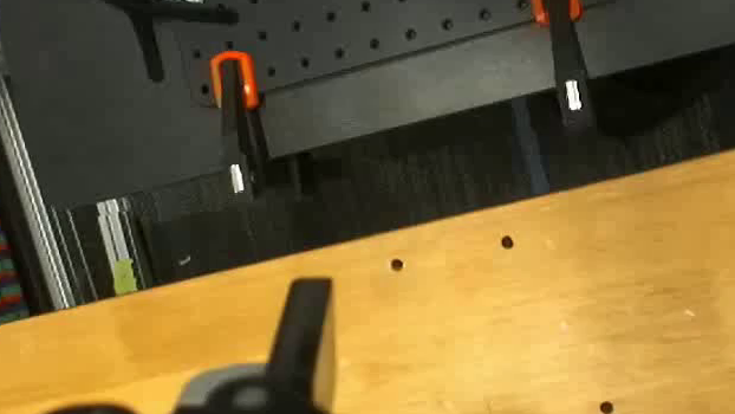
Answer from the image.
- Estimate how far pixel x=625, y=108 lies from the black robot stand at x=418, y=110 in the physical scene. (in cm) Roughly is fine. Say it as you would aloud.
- Seventy-nine centimetres.
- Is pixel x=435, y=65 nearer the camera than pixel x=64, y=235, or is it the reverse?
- Pixel x=435, y=65.
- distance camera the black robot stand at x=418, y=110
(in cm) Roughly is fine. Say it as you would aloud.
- Sixty-one centimetres.
